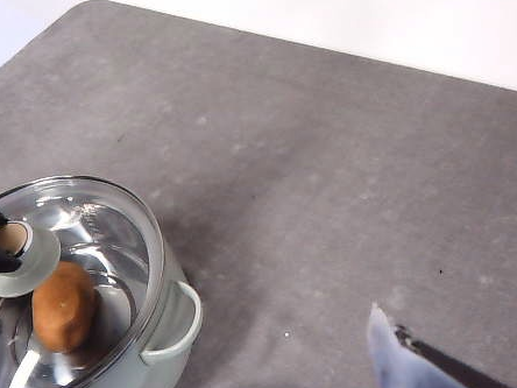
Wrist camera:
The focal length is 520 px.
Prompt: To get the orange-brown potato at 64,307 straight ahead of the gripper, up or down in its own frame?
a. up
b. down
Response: b

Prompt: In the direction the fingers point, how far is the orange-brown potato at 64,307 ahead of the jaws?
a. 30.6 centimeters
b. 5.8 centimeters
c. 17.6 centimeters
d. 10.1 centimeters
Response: a

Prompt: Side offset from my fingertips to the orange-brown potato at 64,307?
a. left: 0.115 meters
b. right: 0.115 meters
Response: a

